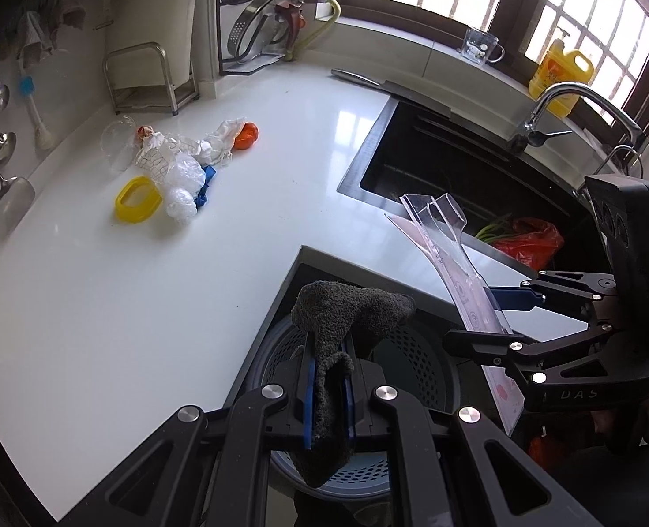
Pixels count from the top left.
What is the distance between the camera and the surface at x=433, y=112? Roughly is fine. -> around 523 millimetres
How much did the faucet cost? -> The photo can't show what the faucet cost.
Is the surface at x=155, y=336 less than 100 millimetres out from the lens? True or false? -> false
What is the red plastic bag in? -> The red plastic bag is in the black sink.
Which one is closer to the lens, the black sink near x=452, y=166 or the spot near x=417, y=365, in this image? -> the spot near x=417, y=365
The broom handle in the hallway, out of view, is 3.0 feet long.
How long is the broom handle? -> The broom handle is given as 3.0 feet long.
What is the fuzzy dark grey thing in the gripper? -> A cloth
